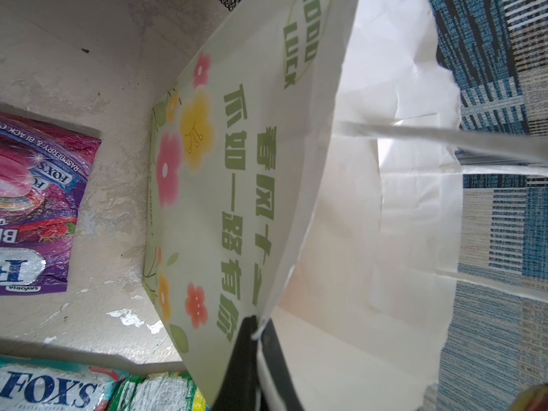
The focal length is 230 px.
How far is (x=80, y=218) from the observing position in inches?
9.13

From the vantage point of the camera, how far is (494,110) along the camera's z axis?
0.566 metres

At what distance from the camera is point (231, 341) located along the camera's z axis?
0.360 feet

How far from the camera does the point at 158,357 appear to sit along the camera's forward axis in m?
0.290

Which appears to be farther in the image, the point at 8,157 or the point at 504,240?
the point at 504,240

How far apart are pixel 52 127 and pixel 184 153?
16.1 centimetres

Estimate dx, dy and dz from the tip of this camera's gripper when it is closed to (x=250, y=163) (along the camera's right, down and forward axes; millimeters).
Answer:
(-3, -66, 7)

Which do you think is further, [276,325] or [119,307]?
[119,307]

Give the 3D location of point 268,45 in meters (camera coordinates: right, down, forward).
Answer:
(-0.003, -0.063, 0.095)

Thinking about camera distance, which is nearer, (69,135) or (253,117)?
(253,117)

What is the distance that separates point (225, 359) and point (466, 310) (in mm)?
838

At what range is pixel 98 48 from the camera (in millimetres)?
235

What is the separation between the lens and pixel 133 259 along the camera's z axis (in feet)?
0.875

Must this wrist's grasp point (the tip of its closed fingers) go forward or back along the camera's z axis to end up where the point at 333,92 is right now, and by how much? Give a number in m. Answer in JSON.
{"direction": "back", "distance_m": 0.024}

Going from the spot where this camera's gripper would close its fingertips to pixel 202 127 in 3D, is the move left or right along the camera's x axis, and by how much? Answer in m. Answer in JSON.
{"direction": "left", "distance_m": 0.037}

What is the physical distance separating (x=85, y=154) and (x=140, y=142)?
0.061 metres

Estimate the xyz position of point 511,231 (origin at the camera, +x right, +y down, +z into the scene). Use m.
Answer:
(0.632, 0.063, 0.671)

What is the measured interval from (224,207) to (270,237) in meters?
0.038

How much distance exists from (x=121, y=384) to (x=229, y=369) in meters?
0.274

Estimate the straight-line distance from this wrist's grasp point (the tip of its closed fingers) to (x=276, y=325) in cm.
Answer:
15.4

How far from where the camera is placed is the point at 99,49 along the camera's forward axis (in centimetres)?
23.5

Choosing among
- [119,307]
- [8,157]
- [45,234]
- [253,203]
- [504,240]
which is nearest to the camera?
[253,203]

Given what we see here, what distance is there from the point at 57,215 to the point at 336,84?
0.870ft

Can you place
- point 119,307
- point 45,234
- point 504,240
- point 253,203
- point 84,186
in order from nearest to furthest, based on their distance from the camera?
1. point 253,203
2. point 45,234
3. point 84,186
4. point 119,307
5. point 504,240

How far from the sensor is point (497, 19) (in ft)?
1.228

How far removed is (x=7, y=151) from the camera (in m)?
0.175

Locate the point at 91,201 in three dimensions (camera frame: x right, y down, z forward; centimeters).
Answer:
(-20.0, -0.4, 23.7)
